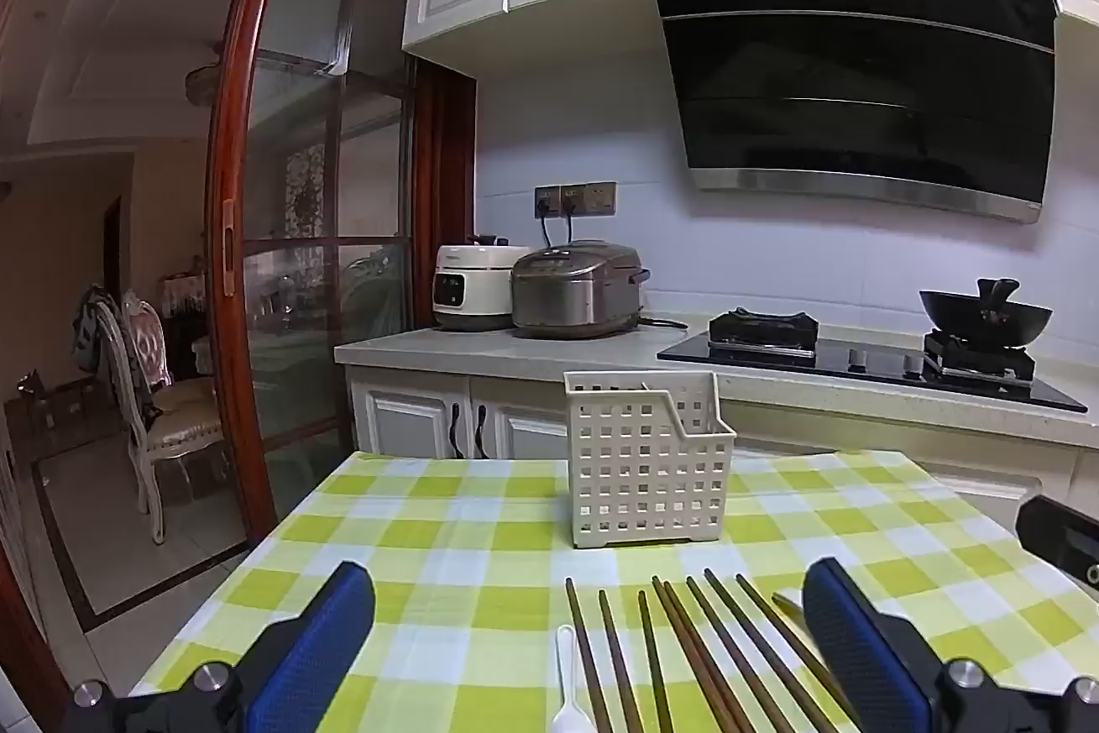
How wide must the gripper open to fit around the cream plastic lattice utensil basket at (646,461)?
14.4 centimetres
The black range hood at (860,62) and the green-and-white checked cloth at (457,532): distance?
115.2 centimetres
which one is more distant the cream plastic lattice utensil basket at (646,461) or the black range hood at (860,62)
the black range hood
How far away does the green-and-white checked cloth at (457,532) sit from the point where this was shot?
49.1 centimetres
